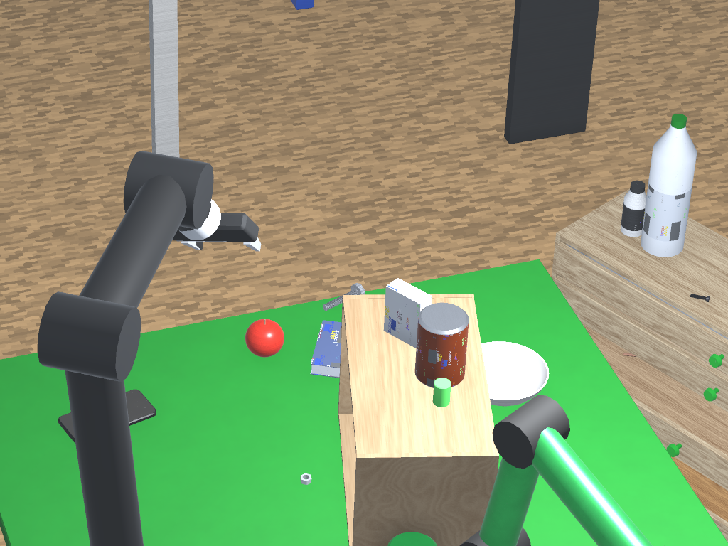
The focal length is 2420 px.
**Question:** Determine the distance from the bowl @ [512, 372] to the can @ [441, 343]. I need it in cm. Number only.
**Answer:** 49

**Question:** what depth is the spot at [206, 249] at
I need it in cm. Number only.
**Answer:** 564

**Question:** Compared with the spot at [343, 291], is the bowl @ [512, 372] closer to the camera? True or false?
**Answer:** true

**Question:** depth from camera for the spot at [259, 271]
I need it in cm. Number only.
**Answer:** 558

